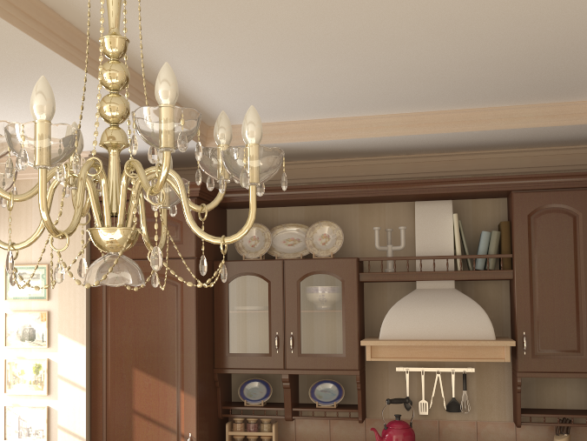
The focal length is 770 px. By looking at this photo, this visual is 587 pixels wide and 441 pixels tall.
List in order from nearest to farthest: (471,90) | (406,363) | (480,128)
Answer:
1. (471,90)
2. (480,128)
3. (406,363)

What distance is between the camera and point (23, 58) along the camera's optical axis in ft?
8.36

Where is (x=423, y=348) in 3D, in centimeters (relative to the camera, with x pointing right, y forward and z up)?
(66, 393, -65)

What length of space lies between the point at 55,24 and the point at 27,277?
2046 millimetres

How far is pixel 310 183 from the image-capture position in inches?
179

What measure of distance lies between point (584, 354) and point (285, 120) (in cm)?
190

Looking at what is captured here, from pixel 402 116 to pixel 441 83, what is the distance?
1.77ft

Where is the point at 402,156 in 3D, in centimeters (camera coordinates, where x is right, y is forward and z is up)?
(61, 442, 36)

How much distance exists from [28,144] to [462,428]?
3.71 m

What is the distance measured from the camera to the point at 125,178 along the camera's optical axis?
1.20 m

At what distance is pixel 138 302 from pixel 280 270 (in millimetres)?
792

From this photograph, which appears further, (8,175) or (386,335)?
(386,335)

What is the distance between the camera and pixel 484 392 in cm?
425

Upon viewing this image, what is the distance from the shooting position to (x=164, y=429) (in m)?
3.95

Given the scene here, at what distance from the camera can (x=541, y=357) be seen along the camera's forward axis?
12.9 ft

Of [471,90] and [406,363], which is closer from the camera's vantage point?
[471,90]

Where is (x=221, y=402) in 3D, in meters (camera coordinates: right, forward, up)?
(-0.40, 4.30, -1.03)

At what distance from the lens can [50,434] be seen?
403 centimetres

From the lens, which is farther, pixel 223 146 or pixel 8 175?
pixel 223 146

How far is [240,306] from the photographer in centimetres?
425

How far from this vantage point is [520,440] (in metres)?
4.18

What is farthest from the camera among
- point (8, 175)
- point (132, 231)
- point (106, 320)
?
point (106, 320)

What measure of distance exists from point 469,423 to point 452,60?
2127 mm
